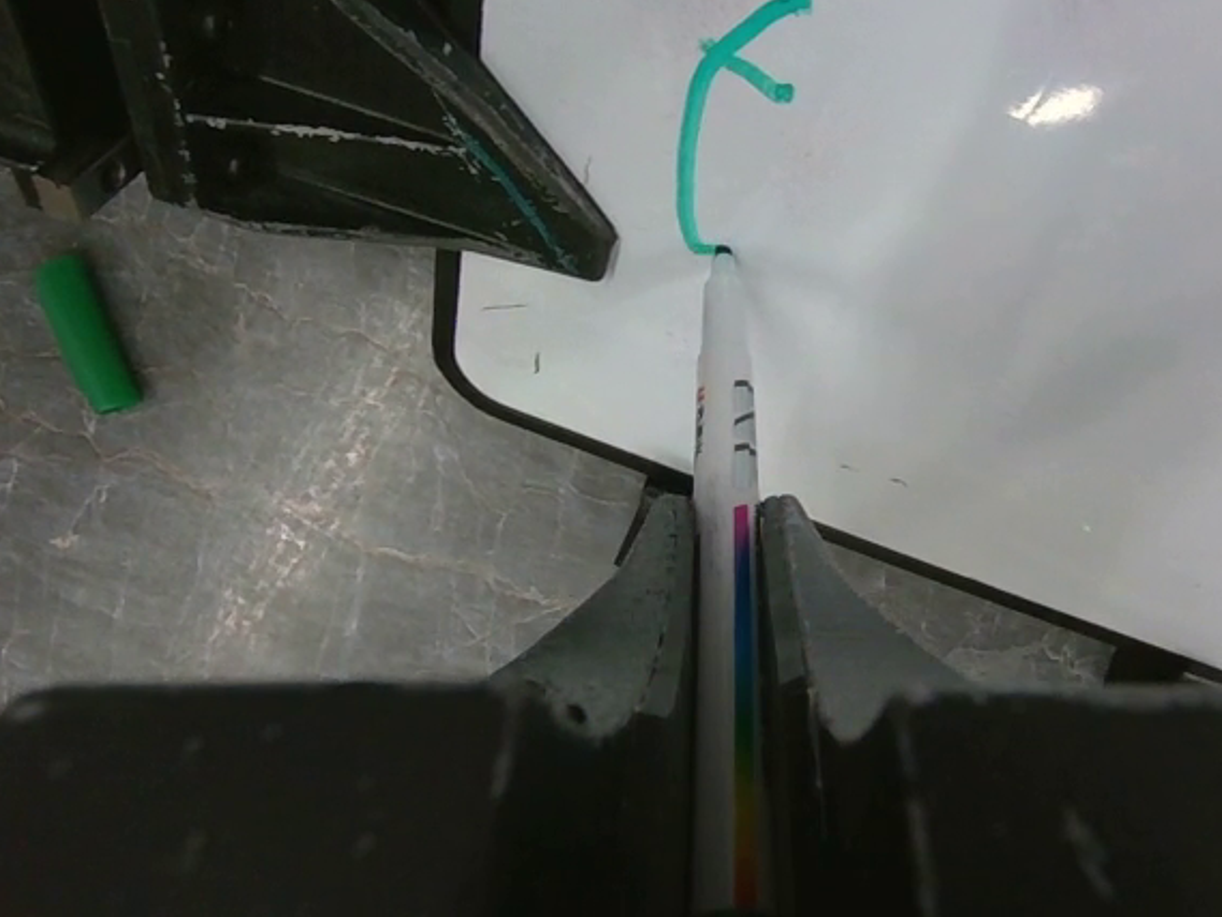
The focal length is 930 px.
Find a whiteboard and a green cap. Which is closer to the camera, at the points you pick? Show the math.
Whiteboard: at (1107, 200), depth ≈ 16.3 cm
Green cap: at (63, 275), depth ≈ 24.3 cm
Depths: 16.3 < 24.3
Closer: whiteboard
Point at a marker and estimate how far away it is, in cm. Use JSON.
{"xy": [726, 739], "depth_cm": 10.0}
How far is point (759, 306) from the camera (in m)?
0.197
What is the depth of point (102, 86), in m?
0.159
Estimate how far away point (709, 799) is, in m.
0.095
